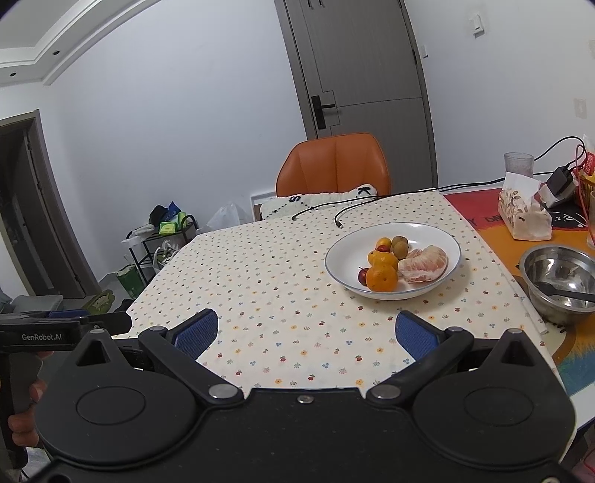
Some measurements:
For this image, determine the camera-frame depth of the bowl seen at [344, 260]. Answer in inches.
17.7 inches
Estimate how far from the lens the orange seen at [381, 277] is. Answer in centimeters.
35.3 centimeters
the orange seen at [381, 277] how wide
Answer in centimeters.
4.3 centimeters
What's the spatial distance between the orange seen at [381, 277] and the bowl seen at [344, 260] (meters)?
0.104 meters
